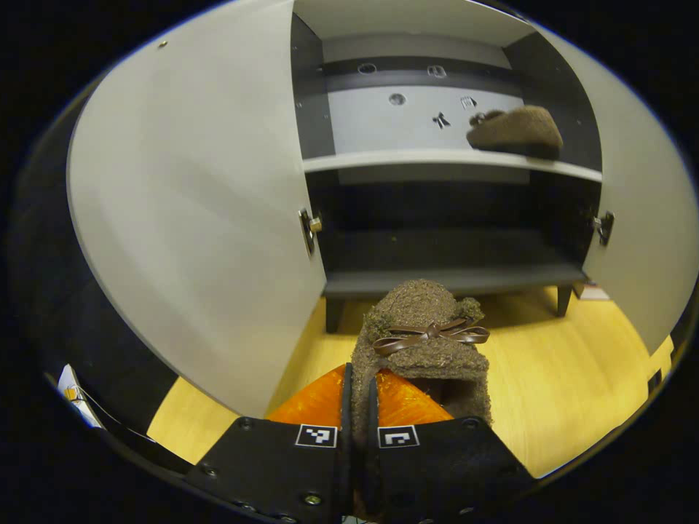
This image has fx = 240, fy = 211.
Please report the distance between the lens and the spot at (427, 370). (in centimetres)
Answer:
11.1 centimeters
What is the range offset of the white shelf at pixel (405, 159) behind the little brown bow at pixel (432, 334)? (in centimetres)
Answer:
10.5 centimeters
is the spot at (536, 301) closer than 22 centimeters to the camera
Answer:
no
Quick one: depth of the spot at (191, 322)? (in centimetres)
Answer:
11.1 centimeters
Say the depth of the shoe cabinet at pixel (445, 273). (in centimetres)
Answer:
31.9 centimeters
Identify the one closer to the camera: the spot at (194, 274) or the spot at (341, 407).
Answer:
the spot at (341, 407)
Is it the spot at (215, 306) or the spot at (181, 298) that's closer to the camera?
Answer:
the spot at (181, 298)
